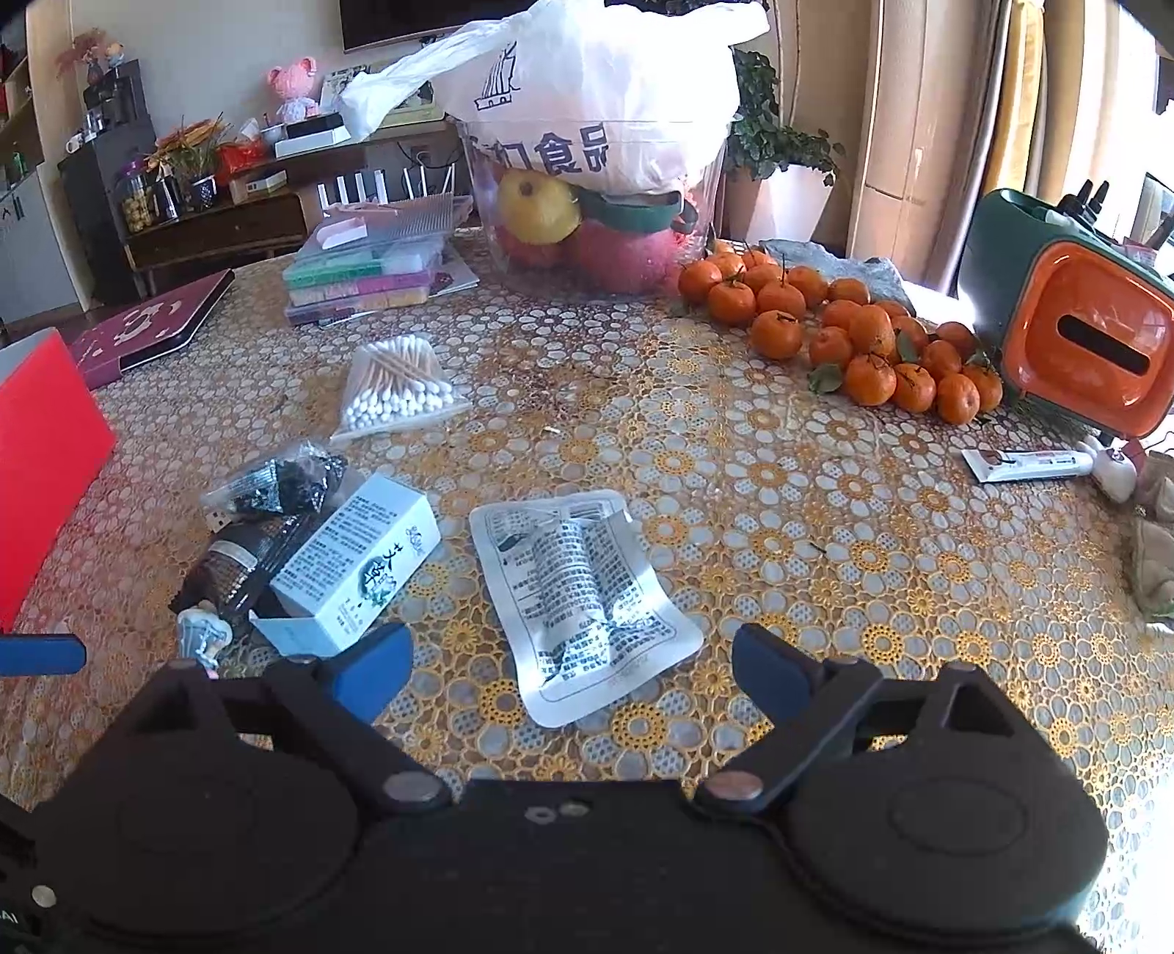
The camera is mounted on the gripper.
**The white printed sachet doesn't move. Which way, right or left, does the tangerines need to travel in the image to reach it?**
Left

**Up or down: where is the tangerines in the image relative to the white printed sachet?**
Up

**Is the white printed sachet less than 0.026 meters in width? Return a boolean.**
False

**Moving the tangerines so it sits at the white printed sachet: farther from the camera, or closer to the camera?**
Closer

